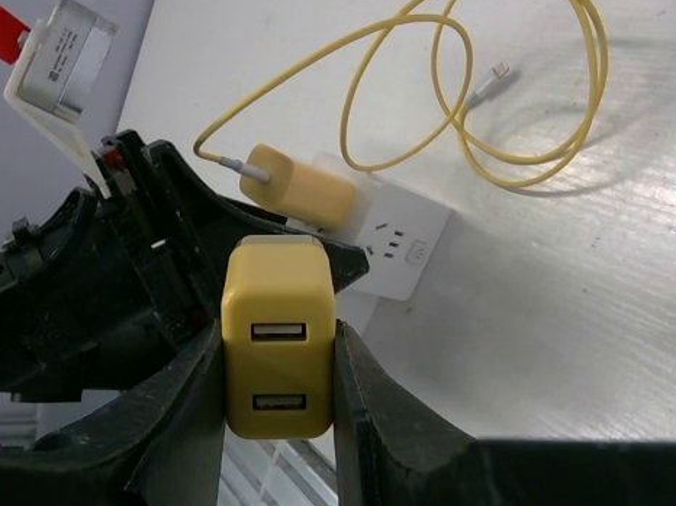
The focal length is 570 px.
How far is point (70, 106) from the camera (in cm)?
22.2
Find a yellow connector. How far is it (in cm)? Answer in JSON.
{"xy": [279, 297], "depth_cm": 12.6}
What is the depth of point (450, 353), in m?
0.304
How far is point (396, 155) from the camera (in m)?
0.357
